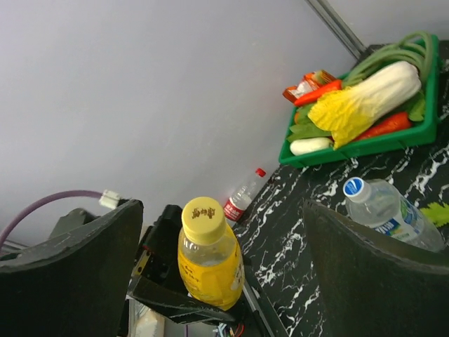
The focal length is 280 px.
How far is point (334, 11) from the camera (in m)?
0.759
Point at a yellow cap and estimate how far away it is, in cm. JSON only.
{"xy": [203, 214], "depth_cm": 19.6}
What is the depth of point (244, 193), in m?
0.883
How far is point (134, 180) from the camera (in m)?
0.803
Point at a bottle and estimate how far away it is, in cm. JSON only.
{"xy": [376, 205], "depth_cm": 35.7}
